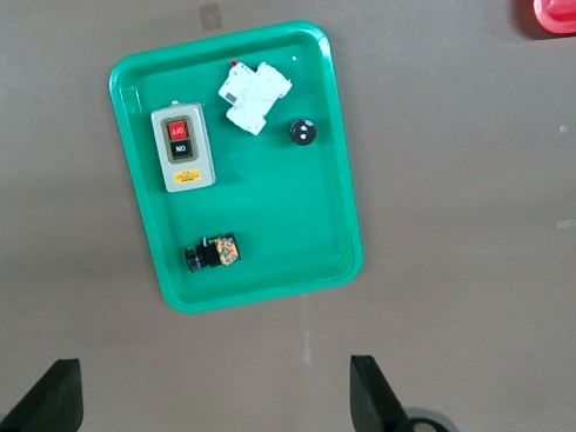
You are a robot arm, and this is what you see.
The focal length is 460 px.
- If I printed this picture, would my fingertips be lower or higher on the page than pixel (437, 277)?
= lower
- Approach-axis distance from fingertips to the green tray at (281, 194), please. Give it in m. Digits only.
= 0.430
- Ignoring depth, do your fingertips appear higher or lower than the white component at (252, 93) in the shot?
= lower
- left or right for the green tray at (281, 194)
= right
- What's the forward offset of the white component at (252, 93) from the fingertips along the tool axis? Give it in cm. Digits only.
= 37.9
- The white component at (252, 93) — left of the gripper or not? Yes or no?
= no
